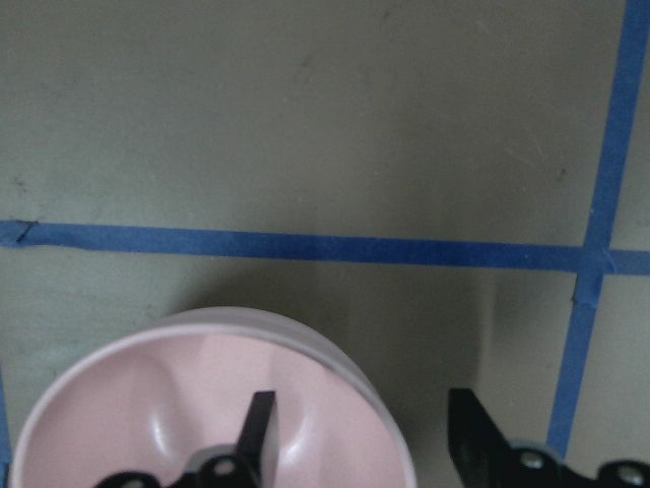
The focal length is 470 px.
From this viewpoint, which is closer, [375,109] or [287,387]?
[375,109]

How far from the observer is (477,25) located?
160 mm

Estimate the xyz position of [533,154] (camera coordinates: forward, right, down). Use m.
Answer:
(0.171, 0.075, -0.033)

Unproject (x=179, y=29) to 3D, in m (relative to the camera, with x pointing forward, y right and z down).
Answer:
(0.160, -0.050, -0.073)

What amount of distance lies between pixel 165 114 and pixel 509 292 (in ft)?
0.47

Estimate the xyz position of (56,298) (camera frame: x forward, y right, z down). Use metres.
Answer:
(0.183, -0.105, 0.021)

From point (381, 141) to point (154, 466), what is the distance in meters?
0.15

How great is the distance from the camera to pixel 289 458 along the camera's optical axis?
19.5cm

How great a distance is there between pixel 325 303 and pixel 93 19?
0.13m

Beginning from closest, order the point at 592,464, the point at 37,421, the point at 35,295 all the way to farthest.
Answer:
the point at 37,421 → the point at 35,295 → the point at 592,464

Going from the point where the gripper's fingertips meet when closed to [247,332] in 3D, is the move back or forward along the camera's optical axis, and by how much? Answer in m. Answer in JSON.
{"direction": "back", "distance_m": 0.024}

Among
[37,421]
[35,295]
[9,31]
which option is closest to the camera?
[37,421]

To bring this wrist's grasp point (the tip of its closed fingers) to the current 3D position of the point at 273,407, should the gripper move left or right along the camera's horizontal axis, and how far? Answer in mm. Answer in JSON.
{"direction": "left", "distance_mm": 28}

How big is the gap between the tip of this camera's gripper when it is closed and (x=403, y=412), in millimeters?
43

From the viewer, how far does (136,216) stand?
17.5 cm

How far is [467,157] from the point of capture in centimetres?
17.1

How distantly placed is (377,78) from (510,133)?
2.04 inches

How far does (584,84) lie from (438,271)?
8.4 centimetres

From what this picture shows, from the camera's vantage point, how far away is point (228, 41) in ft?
0.53

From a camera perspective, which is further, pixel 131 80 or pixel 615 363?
pixel 615 363

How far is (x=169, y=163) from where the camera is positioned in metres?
0.17

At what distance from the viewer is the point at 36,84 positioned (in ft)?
0.54

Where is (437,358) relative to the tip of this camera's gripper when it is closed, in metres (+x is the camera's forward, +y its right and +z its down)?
(0.030, 0.033, -0.012)

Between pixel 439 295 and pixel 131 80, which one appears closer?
pixel 131 80

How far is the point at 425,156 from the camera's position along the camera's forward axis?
0.560 feet

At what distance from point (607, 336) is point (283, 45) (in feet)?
0.55

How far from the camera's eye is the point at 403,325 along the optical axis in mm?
187
